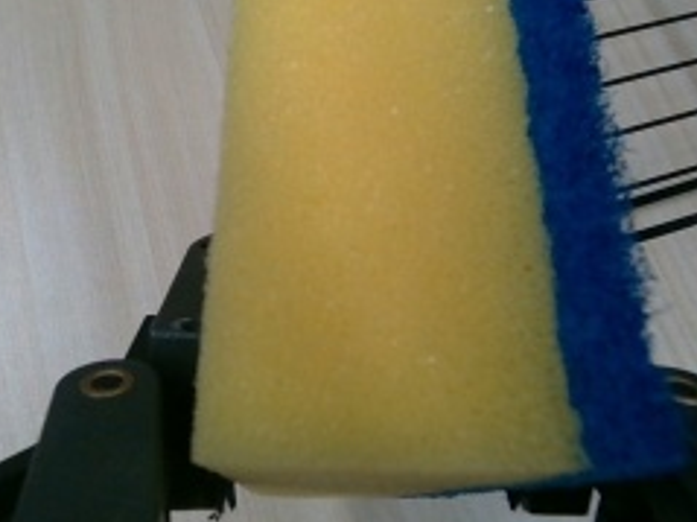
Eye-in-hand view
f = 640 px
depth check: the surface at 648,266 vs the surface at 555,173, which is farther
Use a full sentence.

Out of the surface at 648,266 and the surface at 555,173, the one further from the camera is the surface at 648,266.

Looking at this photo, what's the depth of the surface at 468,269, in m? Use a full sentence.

Seen from the camera, the surface at 468,269 lies at a depth of 0.065m.

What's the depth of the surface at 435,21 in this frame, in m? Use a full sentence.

From where the picture was taken, the surface at 435,21 is about 0.070m away.

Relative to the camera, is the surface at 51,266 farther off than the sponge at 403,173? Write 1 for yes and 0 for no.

1

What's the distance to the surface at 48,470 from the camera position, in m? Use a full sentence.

The photo places the surface at 48,470 at a depth of 0.060m.

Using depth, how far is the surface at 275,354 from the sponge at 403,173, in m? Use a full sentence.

Taking depth into account, the surface at 275,354 and the sponge at 403,173 are 0.023m apart.

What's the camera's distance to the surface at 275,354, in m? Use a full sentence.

The surface at 275,354 appears at a camera distance of 0.063m.

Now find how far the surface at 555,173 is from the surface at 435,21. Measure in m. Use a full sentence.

The estimated distance from the surface at 555,173 to the surface at 435,21 is 0.021m.

